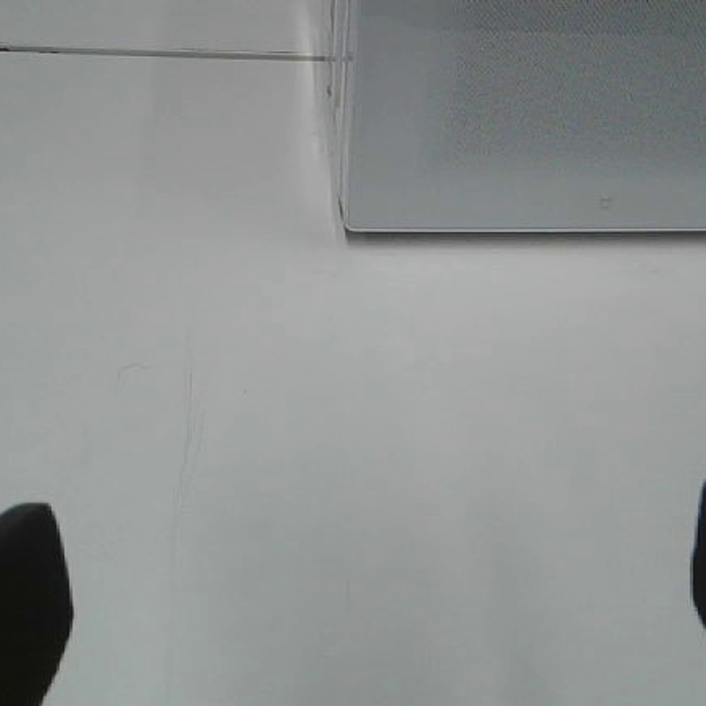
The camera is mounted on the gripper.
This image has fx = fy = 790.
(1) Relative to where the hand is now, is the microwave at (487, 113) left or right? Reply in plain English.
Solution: Should be right.
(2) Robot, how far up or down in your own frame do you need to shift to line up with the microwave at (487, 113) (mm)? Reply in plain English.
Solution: Approximately 35 mm up.
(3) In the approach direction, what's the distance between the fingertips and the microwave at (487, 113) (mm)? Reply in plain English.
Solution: The microwave at (487, 113) is 403 mm ahead.
